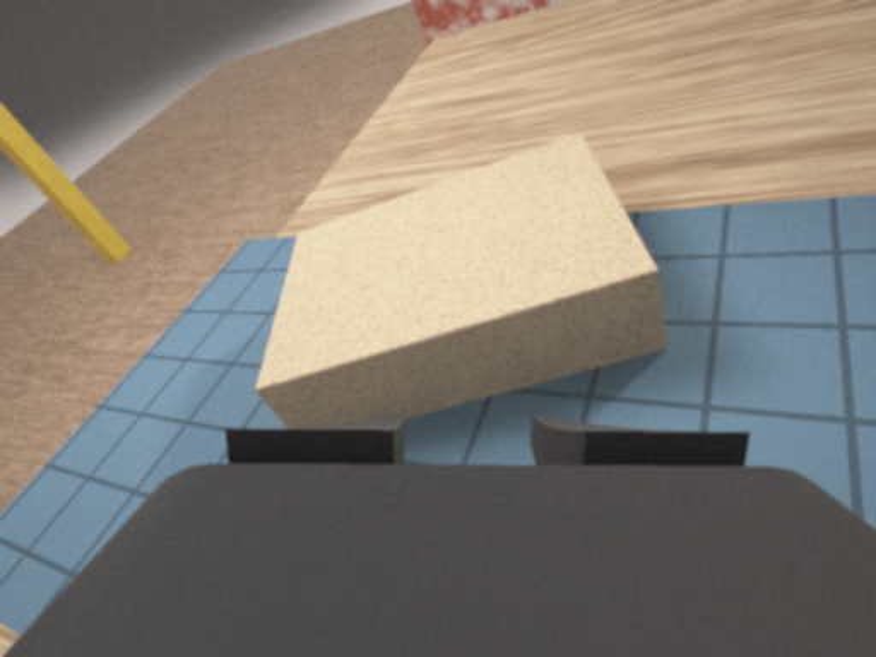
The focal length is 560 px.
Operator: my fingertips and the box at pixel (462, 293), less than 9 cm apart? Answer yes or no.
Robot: No
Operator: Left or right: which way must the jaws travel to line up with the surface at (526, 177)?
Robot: Right
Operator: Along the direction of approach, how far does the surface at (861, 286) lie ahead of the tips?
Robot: ~11.2 cm
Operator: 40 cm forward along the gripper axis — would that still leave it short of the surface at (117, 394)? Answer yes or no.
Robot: No
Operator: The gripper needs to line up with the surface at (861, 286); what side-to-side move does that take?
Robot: Right 18.0 cm
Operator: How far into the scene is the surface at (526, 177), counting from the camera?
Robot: ~31.5 cm
